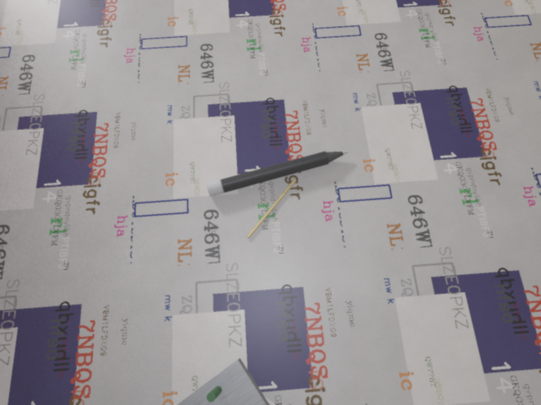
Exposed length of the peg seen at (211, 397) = 0.038 m
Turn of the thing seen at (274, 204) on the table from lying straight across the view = 52 deg
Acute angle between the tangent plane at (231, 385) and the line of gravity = 90 deg
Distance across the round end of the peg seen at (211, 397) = 0.006 m
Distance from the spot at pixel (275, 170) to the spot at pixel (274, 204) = 0.033 m
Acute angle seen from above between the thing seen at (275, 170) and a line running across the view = 17 deg
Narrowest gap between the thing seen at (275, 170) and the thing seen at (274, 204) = 0.006 m
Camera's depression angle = 71 deg
